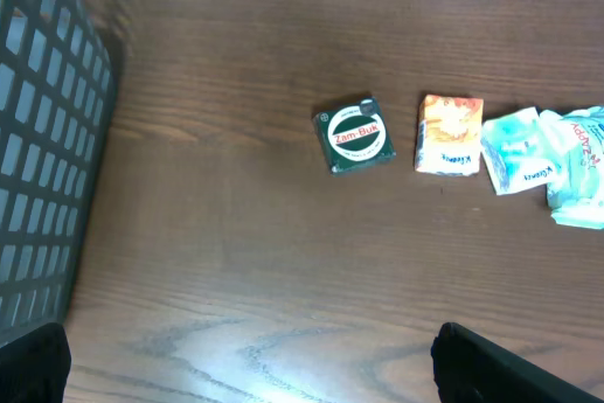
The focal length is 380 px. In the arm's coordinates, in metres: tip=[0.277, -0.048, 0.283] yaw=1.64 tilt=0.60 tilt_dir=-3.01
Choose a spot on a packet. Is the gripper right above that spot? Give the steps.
Packet: pixel (583, 190)
Going straight down, the gripper lands at: (258, 287)
Error right in the image ~ 0.296 m
Error up in the image ~ 0.089 m
Image right, in the arm's axes = (cos(yaw), sin(yaw)) = (cos(1.64), sin(1.64)) = (-0.069, 0.998)
Image up, in the arm's axes = (-sin(yaw), cos(yaw)) = (-0.998, -0.069)
Move = error right * image right + error up * image up = 0.296 * (-0.069, 0.998) + 0.089 * (-0.998, -0.069) = (-0.109, 0.289) m
Goal = tip + move = (0.277, -0.048) + (-0.109, 0.289) = (0.168, 0.241) m
Length of the move = sqrt((-0.109)**2 + 0.289**2) = 0.309 m
Lined up (within 0.02 m)? 0.309 >= 0.02, so no
